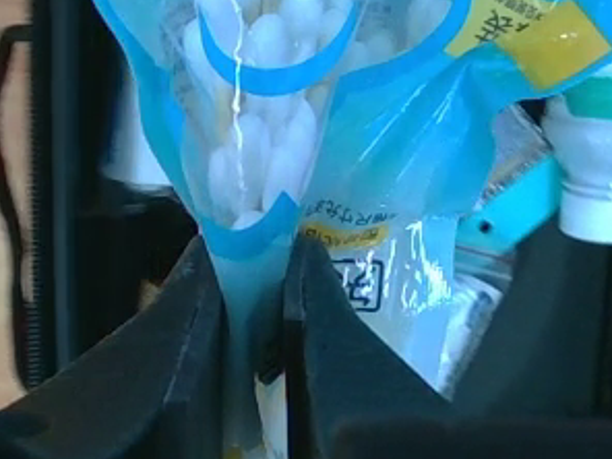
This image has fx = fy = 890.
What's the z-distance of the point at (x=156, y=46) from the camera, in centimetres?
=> Approx. 11.7cm.
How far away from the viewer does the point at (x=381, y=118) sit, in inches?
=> Approx. 5.1in.
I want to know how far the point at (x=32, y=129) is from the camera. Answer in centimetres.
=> Approx. 23.5cm.
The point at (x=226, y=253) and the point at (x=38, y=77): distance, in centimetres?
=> Approx. 13.6cm.
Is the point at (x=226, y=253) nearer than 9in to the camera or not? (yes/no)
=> Yes.
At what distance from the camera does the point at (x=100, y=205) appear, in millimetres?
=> Approx. 303mm.
